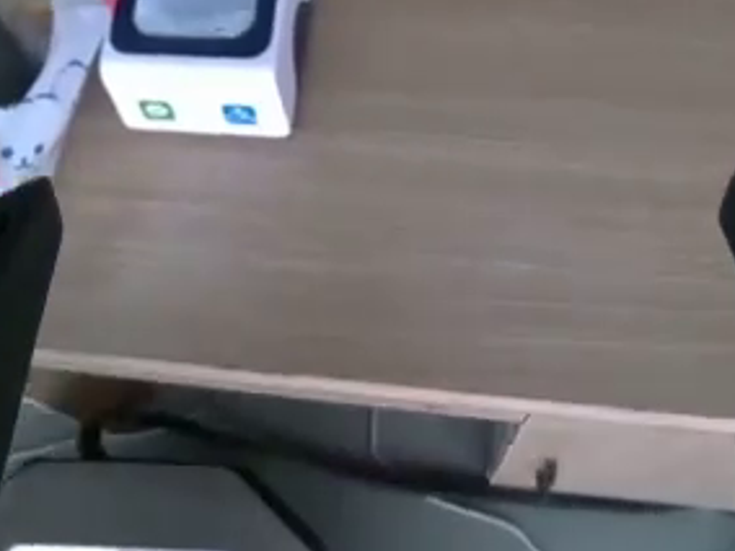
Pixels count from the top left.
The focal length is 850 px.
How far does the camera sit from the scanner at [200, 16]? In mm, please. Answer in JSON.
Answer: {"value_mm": 416}
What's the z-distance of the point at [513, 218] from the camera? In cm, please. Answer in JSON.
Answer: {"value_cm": 42.9}
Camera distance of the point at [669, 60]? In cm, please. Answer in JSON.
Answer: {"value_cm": 45.2}
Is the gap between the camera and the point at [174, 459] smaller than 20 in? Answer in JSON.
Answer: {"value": false}
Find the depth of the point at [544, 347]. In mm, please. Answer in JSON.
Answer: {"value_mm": 407}
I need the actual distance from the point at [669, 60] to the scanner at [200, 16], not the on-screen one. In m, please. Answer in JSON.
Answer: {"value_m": 0.244}
